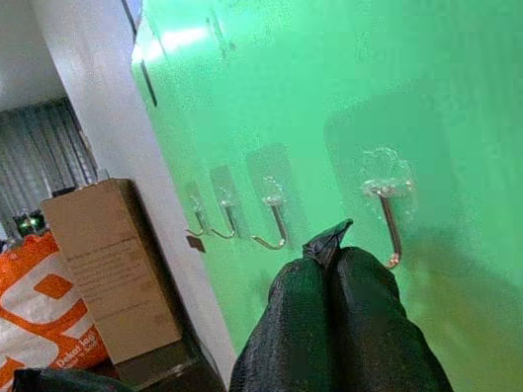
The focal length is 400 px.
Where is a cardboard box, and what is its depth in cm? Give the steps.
Position in the image: (101, 231)
Opposite edges: (84, 189), (149, 350)
Apparent size = sqrt((149 - 84)^2 + (350 - 189)^2) = 174 px
Actual size: about 38.8 cm
Distance = focal length * actual size / apparent size = 400 * 38.8 / 174 = 89.2 cm
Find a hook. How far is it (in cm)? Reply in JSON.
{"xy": [275, 207], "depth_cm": 21.3}
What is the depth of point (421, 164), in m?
0.11
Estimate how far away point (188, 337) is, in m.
0.91
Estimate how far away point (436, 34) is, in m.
0.09
